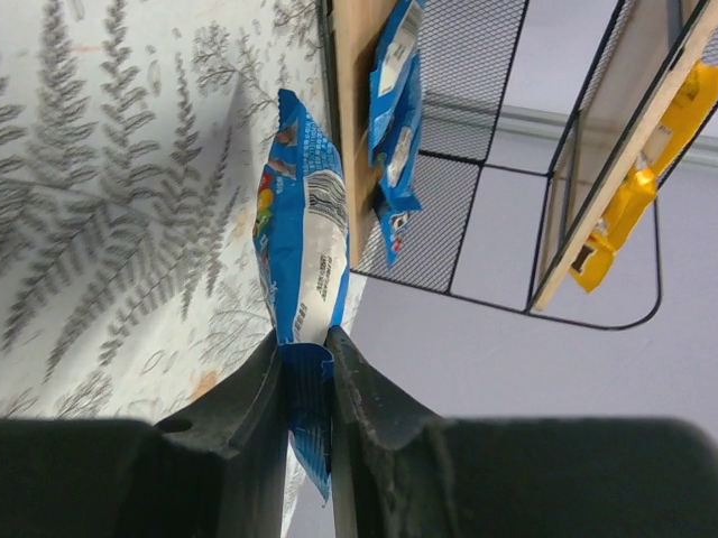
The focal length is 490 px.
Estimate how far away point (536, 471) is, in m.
0.031
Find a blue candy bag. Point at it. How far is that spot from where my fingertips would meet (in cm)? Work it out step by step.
Where the fingertips would meet: pixel (307, 334), depth: about 14.9 cm
Blue candy bag: pixel (300, 232), depth: about 14.7 cm
Forward = object depth - fingertip depth = 14.7 - 14.9 = -0.2 cm
Right of the fingertips: about -0.2 cm
Down from the fingertips: about -3.1 cm
Straight-line distance = sqrt(forward^2 + right^2 + down^2) = sqrt((-0.2)^2 + (-0.2)^2 + (-3.1)^2) = 3.1 cm
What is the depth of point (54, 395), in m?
0.135
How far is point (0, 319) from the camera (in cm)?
11.2
